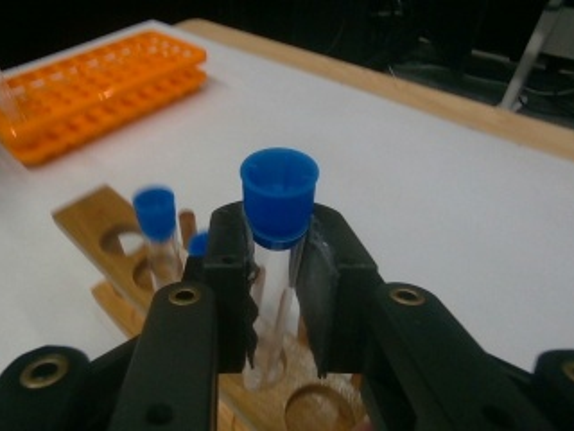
Length of the blue cap at <155, 211> (longest side)? In cm, please. Digits only.

2

Which is closest to the camera between the blue cap at <155, 211> and the orange rack at <79, 96>?

blue cap

Verify: width of the blue cap at <155, 211> > 3 centimeters? Write 1 for yes and 0 for no.

0

